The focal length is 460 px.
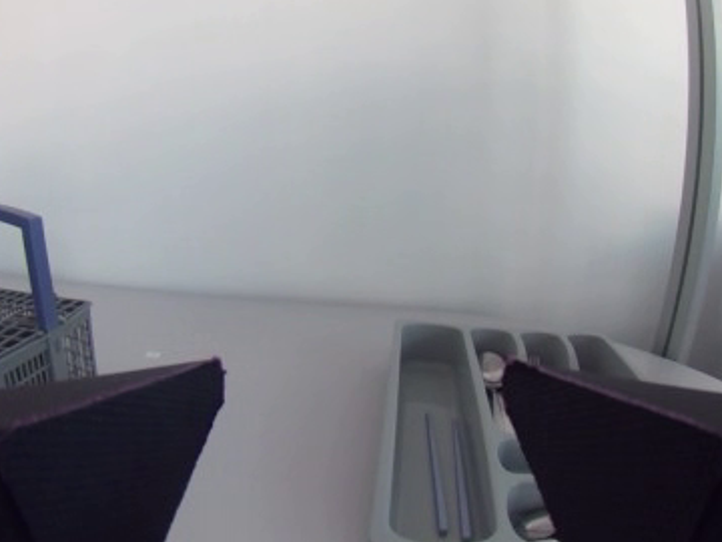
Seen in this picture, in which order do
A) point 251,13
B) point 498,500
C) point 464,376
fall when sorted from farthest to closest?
point 251,13 → point 464,376 → point 498,500

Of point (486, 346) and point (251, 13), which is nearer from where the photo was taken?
point (486, 346)

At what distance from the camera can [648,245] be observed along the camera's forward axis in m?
0.822

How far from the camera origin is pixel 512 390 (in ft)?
0.320

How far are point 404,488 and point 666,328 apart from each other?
1.845 feet

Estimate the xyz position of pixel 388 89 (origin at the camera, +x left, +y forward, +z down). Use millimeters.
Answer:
(-46, 742, -312)

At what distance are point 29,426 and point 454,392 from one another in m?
0.507

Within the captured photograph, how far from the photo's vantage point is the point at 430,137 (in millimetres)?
764

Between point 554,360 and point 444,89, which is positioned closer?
point 554,360

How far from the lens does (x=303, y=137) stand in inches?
29.87

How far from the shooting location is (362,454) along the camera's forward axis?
386 mm

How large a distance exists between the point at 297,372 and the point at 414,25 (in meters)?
0.604

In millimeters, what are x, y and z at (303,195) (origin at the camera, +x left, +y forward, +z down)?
(100, 783, -131)

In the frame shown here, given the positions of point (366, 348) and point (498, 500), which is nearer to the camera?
point (498, 500)

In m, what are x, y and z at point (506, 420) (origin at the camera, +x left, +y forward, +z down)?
(-0.150, 0.440, 0.156)

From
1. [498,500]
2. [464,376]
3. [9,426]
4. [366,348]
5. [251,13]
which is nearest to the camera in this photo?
[9,426]

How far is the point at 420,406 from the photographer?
0.478 metres

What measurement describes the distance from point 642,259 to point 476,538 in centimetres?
78.0

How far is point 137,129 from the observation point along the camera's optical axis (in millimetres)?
744

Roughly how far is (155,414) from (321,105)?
744mm

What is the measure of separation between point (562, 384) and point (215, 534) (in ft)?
0.953

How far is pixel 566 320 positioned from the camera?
855mm

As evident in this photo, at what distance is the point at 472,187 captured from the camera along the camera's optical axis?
2.583 feet
